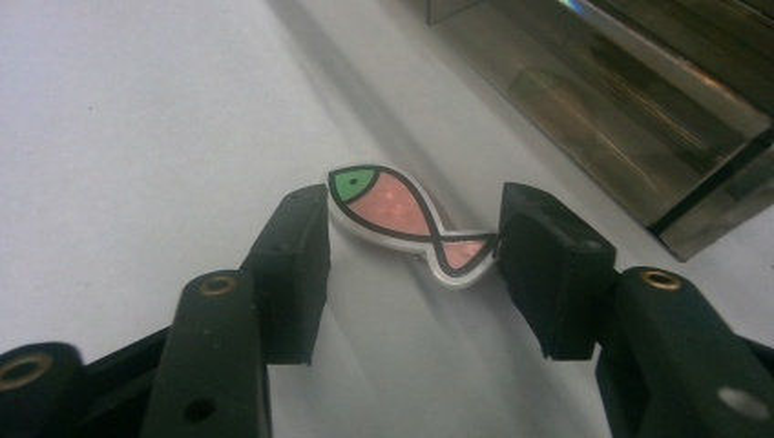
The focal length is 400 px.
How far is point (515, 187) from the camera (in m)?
0.09
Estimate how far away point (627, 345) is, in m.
0.06
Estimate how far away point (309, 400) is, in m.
0.09
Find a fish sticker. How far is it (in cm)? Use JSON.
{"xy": [382, 205], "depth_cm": 10.1}
